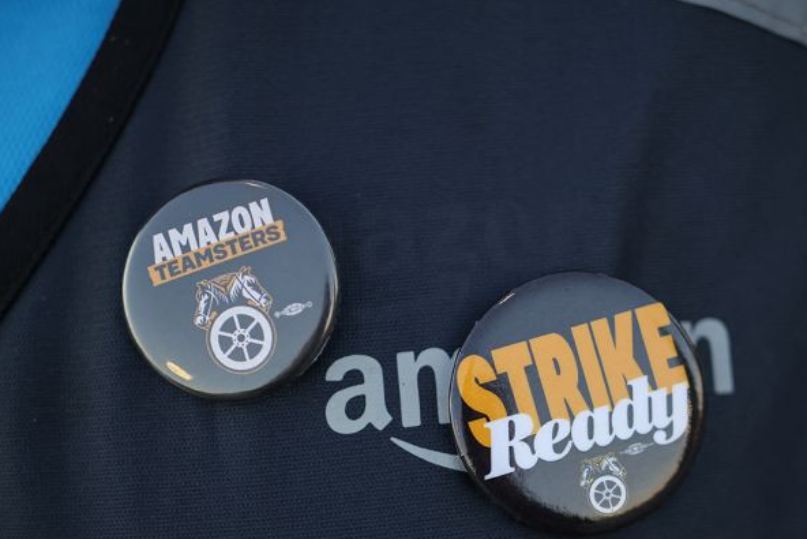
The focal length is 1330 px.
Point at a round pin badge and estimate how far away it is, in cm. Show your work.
Pixel: (578, 403)
Edges: (569, 530), (585, 273)
Span in pixels = √((585 - 569)² + (530 - 273)²) = 257 px
True span ≈ 5.6 cm
Distance = focal length · true span / span in pixels = 1330 · 5.6 / 257 = 29.0 cm
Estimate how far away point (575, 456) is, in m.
0.29
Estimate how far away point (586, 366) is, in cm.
28.6
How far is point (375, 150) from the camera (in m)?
0.29
